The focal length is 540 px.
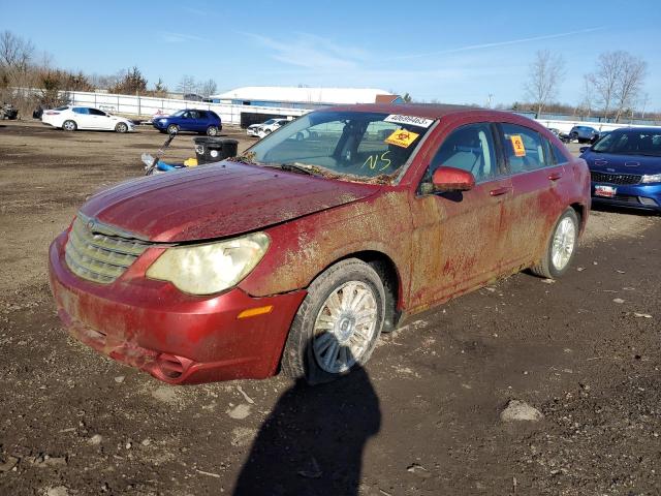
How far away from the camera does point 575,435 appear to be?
2.85 metres

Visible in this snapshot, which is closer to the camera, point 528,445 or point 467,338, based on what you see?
point 528,445

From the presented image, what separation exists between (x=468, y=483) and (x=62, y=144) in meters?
21.4

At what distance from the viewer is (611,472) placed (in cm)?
255

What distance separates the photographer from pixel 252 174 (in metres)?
3.58

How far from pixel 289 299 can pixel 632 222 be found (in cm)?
848

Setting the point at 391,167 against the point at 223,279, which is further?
the point at 391,167

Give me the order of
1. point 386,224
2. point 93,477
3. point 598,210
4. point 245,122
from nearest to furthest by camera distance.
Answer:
point 93,477
point 386,224
point 598,210
point 245,122

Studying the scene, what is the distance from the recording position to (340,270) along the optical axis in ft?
9.88

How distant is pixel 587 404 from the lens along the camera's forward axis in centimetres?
318

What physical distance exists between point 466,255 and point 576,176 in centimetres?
219

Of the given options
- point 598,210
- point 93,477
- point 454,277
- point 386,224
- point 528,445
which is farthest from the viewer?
point 598,210

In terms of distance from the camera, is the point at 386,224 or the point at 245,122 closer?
the point at 386,224

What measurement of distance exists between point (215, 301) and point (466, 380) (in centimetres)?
174

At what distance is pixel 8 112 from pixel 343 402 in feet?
134

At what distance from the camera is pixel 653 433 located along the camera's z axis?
9.50ft

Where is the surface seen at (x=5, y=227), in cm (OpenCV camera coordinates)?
(-391, -24, 653)

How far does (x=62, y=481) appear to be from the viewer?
2.29m

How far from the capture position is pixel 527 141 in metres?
4.76

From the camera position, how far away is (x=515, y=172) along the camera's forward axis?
14.6ft

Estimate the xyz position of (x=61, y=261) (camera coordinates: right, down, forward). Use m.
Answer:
(-1.56, 0.08, 3.14)

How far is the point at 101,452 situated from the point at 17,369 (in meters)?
1.05

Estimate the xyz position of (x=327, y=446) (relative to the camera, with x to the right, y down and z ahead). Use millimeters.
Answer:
(-13, 976, 2662)
